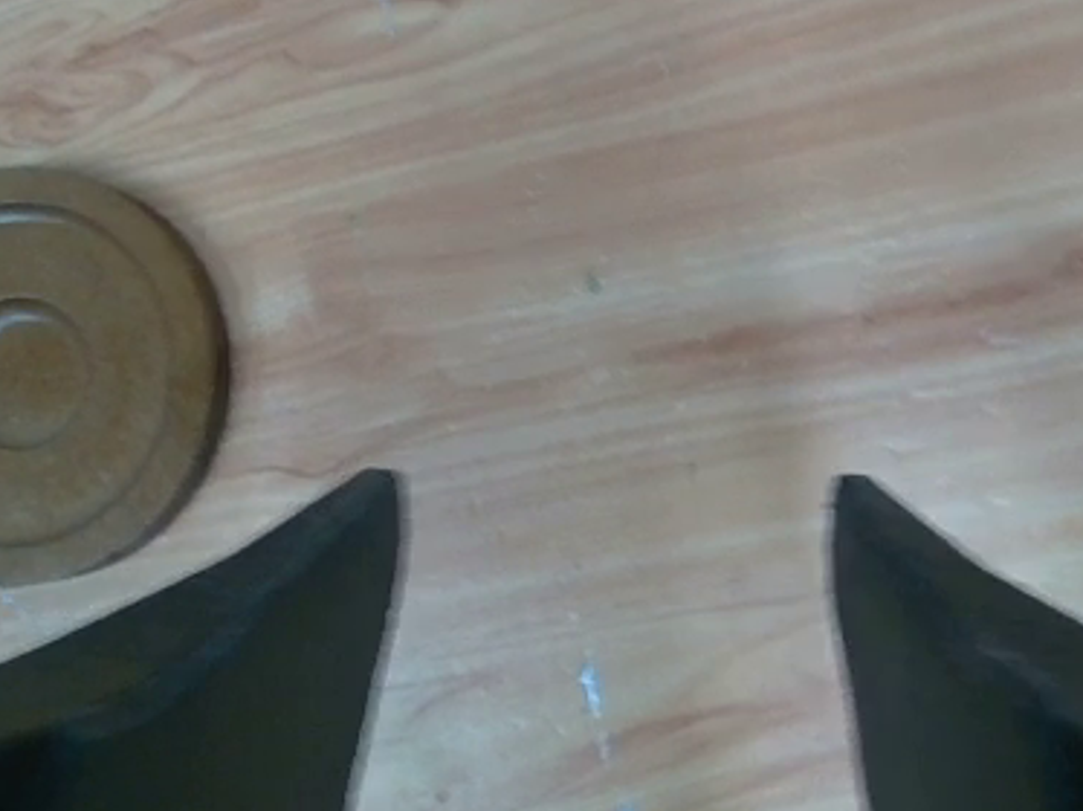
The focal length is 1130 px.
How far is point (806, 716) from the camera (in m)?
0.282
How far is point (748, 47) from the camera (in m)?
0.293
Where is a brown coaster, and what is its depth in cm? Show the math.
Position in the image: (21, 375)
Opposite edges: (23, 169), (23, 580)
Apparent size = 580 - 169 = 411 px
Actual size ≈ 11.1 cm
Depth = focal length · actual size / apparent size = 1130 · 11.1 / 411 = 30.5 cm
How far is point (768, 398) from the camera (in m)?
0.287
